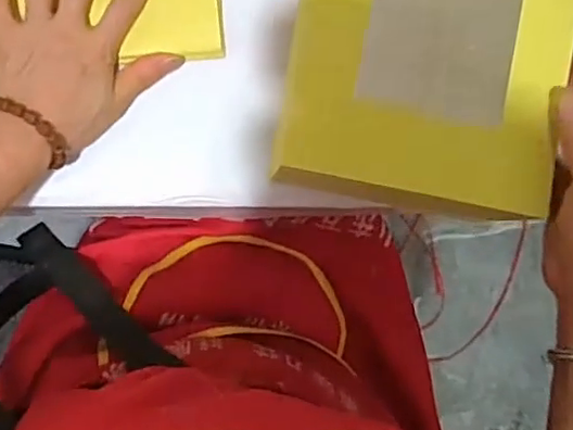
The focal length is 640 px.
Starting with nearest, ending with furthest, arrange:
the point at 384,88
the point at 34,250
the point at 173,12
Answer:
the point at 384,88 → the point at 173,12 → the point at 34,250

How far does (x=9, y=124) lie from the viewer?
1.201 feet

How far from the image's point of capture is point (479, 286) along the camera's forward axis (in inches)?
52.85

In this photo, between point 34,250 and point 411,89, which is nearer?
point 411,89

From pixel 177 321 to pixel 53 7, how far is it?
24.0 centimetres

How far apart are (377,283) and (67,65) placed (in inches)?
12.81

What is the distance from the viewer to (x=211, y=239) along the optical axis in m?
0.512

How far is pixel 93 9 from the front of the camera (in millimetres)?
409

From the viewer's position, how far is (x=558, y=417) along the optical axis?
0.376 metres

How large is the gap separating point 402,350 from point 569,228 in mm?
236

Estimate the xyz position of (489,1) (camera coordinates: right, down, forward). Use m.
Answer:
(0.118, -0.124, 0.369)

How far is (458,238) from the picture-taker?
136.2 centimetres

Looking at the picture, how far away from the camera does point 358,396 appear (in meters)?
0.474

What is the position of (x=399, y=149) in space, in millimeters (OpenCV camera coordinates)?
(65, -39, 371)

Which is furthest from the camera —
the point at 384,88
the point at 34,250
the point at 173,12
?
the point at 34,250

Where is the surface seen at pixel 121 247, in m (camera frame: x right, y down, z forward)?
(-0.132, 0.025, 0.509)

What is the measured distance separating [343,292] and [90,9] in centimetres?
31.7

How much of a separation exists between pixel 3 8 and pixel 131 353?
0.244 meters

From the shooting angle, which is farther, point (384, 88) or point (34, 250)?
point (34, 250)

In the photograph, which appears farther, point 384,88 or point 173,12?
point 173,12

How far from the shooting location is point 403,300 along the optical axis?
0.586m

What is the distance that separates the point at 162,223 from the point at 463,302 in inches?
38.89

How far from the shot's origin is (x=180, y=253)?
0.504 meters
